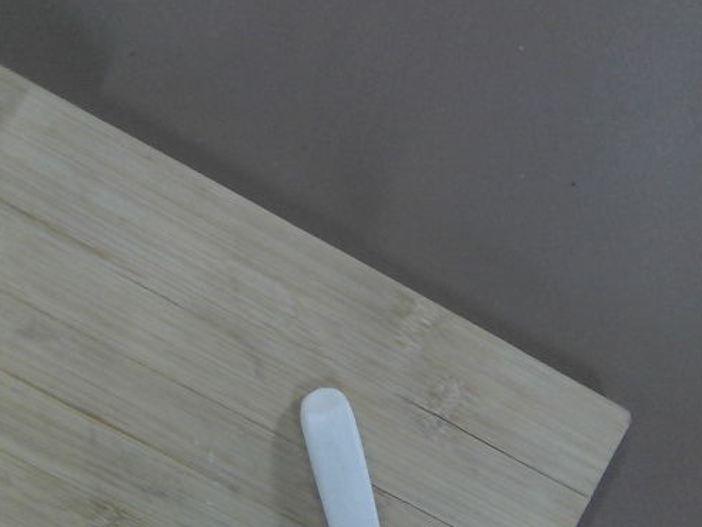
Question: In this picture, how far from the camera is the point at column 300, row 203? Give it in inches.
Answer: 9 inches.

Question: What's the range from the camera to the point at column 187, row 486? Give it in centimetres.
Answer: 21 centimetres.

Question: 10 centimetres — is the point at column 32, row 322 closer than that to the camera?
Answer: No.

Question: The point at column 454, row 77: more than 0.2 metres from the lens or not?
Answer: Yes.

